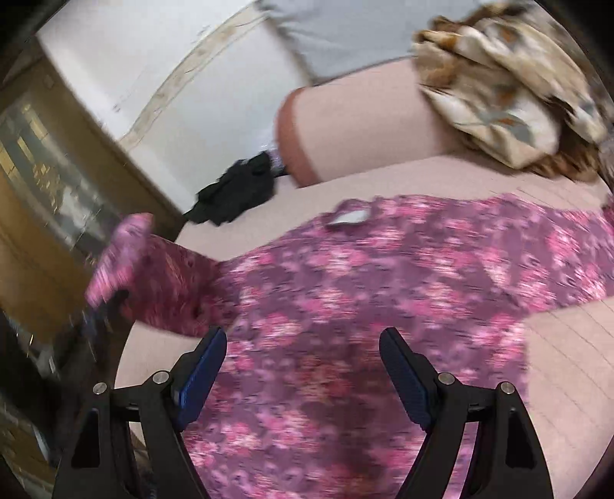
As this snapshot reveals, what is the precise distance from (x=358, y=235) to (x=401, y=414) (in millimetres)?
247

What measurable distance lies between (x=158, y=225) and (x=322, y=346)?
118.9 cm

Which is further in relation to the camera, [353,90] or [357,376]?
[353,90]

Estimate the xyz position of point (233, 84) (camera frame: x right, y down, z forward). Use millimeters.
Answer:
(-257, -646, 647)

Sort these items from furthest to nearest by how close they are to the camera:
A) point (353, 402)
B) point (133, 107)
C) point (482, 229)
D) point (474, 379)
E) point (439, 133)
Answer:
1. point (133, 107)
2. point (439, 133)
3. point (482, 229)
4. point (353, 402)
5. point (474, 379)

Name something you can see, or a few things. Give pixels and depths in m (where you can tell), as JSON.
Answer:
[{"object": "small white label", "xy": [350, 217], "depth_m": 0.355}, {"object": "wooden cabinet", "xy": [50, 165]}, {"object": "black cloth", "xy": [233, 195], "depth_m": 0.603}]

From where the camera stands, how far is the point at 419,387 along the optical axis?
6.6 centimetres

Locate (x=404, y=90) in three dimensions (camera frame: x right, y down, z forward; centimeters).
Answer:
(21.5, -37.4, 37.4)

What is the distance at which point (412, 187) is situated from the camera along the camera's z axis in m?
0.38

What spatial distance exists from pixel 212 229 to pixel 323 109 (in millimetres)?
457

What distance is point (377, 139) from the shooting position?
1.513ft

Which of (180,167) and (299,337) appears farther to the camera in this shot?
(180,167)

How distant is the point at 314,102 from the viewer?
0.49m

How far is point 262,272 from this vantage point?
0.38 meters

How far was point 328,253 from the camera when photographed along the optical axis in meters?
0.34

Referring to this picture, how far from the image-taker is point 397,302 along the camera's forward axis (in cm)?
24.5

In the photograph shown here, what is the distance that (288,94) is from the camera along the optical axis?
25.81 inches

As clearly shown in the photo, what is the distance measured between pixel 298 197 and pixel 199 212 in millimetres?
410
